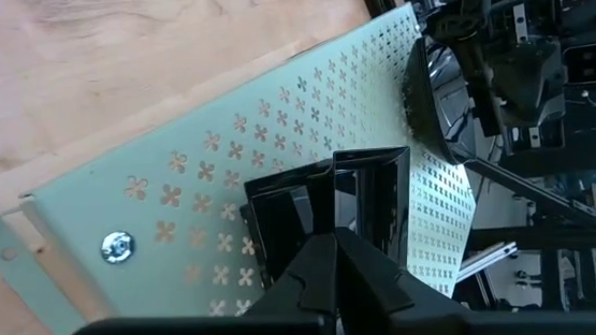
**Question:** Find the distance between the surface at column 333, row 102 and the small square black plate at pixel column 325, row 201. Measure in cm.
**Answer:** 9.2

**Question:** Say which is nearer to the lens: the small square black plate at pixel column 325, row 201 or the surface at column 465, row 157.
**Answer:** small square black plate at pixel column 325, row 201

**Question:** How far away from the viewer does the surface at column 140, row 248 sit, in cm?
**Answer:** 10.0

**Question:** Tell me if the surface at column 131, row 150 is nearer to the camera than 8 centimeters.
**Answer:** nope

